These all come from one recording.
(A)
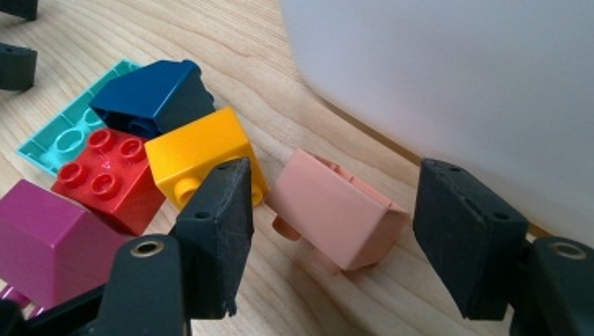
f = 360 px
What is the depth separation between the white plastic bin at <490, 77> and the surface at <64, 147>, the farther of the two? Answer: approx. 78 mm
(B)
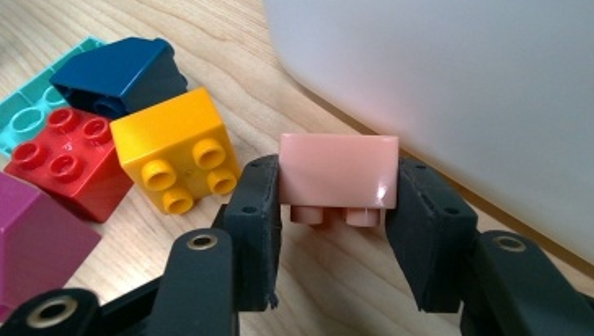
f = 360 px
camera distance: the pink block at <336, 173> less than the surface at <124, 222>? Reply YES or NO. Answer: YES
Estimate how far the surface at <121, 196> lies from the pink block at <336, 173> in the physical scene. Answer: approx. 86 mm
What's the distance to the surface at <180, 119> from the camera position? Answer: approx. 109 mm
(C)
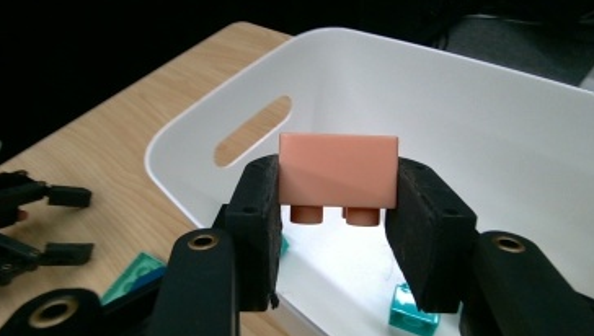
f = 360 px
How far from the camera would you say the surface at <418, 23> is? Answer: approx. 1487 mm
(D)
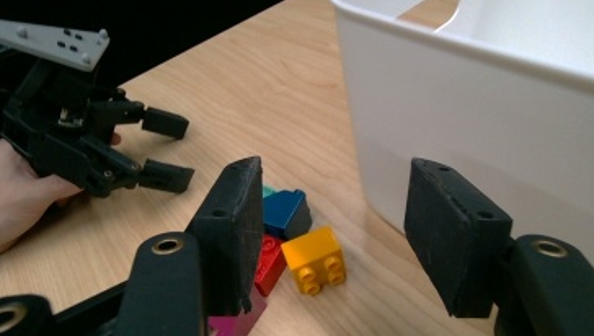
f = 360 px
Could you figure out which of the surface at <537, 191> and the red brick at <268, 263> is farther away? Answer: the red brick at <268, 263>
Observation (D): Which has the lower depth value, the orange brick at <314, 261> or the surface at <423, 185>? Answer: the surface at <423, 185>
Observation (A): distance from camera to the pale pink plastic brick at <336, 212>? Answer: approx. 92 mm
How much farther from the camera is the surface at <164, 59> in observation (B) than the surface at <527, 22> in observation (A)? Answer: 69 mm
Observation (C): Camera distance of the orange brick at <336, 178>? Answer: approx. 96 mm
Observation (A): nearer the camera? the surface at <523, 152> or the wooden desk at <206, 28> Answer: the surface at <523, 152>
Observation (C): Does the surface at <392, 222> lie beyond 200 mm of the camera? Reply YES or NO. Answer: NO
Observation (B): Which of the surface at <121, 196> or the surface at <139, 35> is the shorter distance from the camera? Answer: the surface at <121, 196>
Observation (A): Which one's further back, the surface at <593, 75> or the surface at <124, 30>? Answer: the surface at <124, 30>
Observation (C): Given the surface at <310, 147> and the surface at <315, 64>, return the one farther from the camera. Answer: the surface at <315, 64>
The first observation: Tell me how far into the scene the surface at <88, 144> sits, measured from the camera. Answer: approx. 134 mm
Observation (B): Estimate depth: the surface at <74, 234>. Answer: approx. 112 mm
